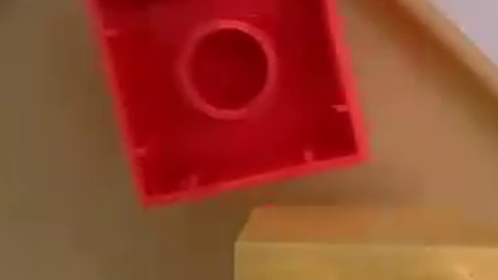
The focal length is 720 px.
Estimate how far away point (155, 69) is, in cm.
10.2
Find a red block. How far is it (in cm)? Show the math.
Position in the image: (219, 41)
Endpoints: (114, 95), (341, 41)
Apparent span = sqrt((341 - 114)^2 + (95 - 41)^2) = 233 px
Actual span ≈ 3.1 cm
Distance from the camera = focal length * actual span / apparent span = 720 * 3.1 / 233 = 9.6 cm
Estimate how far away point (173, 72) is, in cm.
10.1
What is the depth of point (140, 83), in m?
0.102
